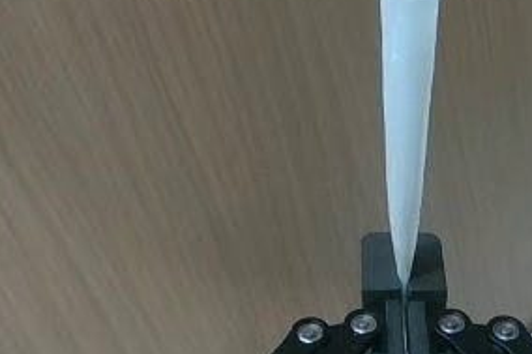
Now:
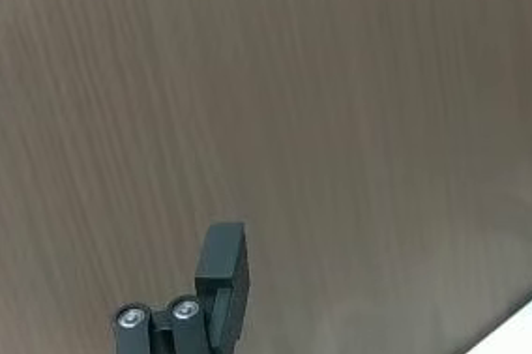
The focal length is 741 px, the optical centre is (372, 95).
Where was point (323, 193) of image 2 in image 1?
[474, 82]
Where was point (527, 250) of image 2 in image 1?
out of view
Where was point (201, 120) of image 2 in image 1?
out of view
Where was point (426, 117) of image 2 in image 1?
out of view
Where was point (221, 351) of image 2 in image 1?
on the gripper
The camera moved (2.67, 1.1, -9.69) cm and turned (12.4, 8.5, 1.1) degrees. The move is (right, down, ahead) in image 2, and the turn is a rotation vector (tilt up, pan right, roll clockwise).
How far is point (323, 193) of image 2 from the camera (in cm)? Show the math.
In image 1: (474, 82)
Lens distortion: small
Without the rotation = (474, 82) rotated by (-12.4, -8.5, -1.1) degrees = (365, 243)
Parallax in y = 243 − 193 = 50 px
Pixels from centre = 243 − 95 = 148 px
Depth = (focal length × move down − pixels from centre × move ahead) ÷ parallax = (741 × 1.1 − 148 × (-9.69)) ÷ 50 = (815.1 − (-1434.12)) ÷ 50 = 2249.22 ÷ 50 = 45.0 cm
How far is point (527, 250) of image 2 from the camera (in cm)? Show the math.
In image 1: out of view, so can't triangulate
Estimated depth ≈ 59.7 cm
